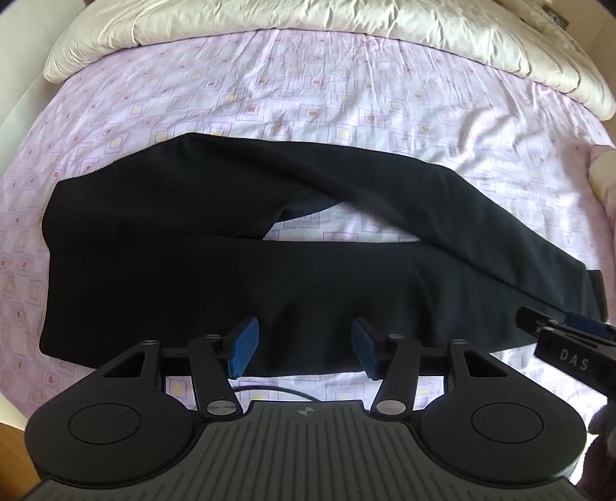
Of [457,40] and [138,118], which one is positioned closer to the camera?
[138,118]

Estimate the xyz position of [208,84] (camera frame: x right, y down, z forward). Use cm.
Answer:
(-15.2, -27.9, 38.7)

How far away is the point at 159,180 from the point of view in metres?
0.299

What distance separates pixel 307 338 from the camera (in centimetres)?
26.2

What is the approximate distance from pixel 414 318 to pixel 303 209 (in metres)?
0.163

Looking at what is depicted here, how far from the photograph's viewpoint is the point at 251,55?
41.8 centimetres

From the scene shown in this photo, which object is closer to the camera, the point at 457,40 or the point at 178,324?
the point at 178,324

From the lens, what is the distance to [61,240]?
0.272 m

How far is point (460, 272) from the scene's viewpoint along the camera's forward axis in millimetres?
284

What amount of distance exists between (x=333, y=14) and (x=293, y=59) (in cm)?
14.9

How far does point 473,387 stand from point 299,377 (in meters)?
0.222

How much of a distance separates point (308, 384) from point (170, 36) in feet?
2.265

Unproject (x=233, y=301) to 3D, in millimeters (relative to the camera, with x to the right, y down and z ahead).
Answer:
(-66, 42, 270)

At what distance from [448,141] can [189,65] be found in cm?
46.1

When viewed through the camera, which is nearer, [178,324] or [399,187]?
[178,324]

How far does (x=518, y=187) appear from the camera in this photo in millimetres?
339

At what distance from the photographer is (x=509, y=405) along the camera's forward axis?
52 mm

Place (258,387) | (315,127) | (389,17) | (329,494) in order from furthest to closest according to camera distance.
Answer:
(389,17)
(315,127)
(258,387)
(329,494)

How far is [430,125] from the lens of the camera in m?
0.369

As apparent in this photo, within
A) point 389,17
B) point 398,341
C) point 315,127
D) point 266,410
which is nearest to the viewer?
point 266,410

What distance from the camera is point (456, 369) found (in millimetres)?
74

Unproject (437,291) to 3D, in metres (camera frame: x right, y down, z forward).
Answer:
(0.139, 0.034, 0.275)

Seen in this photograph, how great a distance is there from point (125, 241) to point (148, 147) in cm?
14.0
